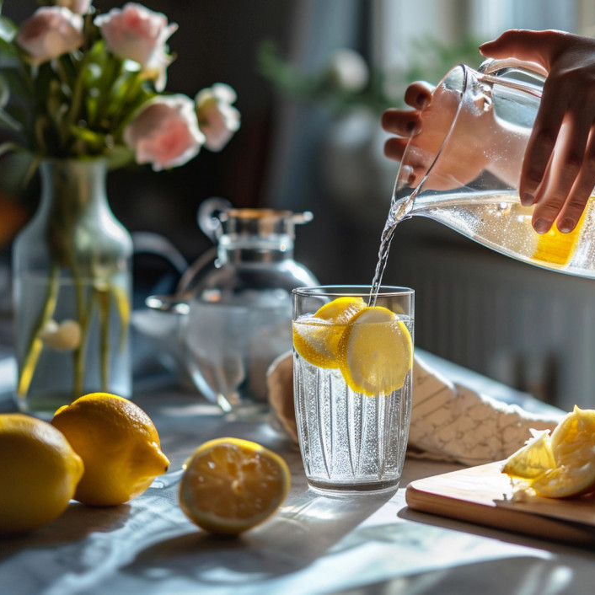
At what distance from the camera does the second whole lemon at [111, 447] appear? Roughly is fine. 0.91 m
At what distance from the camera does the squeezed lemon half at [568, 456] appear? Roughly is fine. 0.89 m
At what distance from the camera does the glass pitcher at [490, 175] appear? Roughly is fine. 0.99 m
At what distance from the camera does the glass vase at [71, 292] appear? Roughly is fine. 1.30 m
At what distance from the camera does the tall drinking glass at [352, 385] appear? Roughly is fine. 0.93 m
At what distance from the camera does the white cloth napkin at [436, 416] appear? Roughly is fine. 1.05 m
